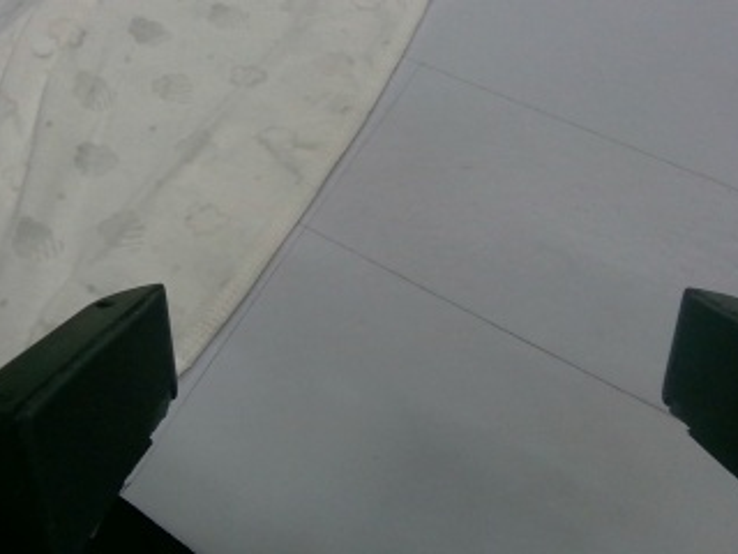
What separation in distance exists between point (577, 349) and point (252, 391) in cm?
11.0

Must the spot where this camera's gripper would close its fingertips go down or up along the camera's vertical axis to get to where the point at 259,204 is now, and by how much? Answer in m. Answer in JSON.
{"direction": "up", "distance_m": 0.034}

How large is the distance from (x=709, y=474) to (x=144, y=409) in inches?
6.38

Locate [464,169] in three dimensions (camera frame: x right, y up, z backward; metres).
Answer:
(0.037, 0.042, -0.196)

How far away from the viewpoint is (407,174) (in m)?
0.20

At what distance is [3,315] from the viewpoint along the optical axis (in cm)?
17.3

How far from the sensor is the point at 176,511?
0.508 ft

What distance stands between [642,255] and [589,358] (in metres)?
0.04

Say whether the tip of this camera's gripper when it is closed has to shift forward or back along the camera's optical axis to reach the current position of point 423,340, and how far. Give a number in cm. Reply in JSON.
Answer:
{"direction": "forward", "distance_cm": 5.9}

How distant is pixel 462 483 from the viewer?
0.505 feet

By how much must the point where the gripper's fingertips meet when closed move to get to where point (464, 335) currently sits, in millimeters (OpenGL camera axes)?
(24, -14, -59)

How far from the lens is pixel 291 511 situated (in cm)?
15.3

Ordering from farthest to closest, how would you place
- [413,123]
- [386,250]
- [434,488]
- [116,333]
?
[413,123], [386,250], [434,488], [116,333]

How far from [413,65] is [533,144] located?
0.206ft

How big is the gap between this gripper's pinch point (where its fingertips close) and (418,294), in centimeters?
6.6

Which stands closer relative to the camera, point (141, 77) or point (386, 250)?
point (386, 250)

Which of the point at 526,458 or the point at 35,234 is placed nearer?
the point at 526,458

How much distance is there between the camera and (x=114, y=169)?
199 mm

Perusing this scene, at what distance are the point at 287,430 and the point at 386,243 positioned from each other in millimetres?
74

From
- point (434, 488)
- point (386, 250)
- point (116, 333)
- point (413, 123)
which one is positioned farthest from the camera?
point (413, 123)

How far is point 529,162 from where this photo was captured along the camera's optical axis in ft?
0.64

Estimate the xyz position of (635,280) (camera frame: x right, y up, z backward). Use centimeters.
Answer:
(9.4, -0.1, -17.6)

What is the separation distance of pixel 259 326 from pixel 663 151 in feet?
0.55

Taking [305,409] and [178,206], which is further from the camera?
[178,206]

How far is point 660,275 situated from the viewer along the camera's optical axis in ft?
0.58

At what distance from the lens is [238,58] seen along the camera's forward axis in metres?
0.22

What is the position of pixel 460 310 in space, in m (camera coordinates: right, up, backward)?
(0.032, -0.012, -0.175)
